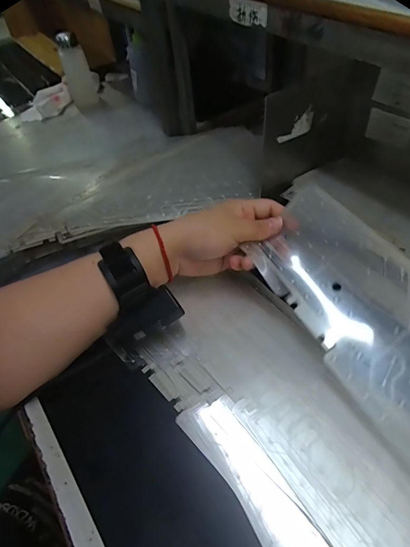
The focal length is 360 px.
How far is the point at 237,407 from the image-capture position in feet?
1.043

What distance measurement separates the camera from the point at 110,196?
46.3 centimetres

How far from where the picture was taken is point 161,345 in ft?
1.191

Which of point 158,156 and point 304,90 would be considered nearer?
point 304,90

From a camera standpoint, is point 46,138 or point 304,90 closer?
point 304,90

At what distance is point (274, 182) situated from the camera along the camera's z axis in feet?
1.528

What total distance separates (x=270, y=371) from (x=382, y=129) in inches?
13.91

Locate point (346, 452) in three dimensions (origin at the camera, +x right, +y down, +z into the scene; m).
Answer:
(0.114, 0.144, 0.288)

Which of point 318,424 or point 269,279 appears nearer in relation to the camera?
point 318,424

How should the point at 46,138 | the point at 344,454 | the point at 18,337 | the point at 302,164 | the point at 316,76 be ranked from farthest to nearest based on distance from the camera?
1. the point at 46,138
2. the point at 302,164
3. the point at 316,76
4. the point at 18,337
5. the point at 344,454

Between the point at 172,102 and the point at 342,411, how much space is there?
0.546 m

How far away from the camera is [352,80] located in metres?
0.437

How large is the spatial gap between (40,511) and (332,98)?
26.33 inches

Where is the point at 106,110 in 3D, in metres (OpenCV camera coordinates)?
(-0.230, -0.378, 0.832)

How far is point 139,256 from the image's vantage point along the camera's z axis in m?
0.359

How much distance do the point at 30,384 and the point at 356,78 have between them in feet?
1.640

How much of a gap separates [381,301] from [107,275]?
0.257m

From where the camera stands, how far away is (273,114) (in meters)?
0.389

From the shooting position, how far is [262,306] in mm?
397

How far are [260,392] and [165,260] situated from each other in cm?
15.9

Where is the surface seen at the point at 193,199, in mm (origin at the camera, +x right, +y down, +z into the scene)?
(-15, -95, 457)

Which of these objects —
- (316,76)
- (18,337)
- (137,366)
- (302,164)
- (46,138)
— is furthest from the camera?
(46,138)

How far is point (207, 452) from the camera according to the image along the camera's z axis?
0.987 feet
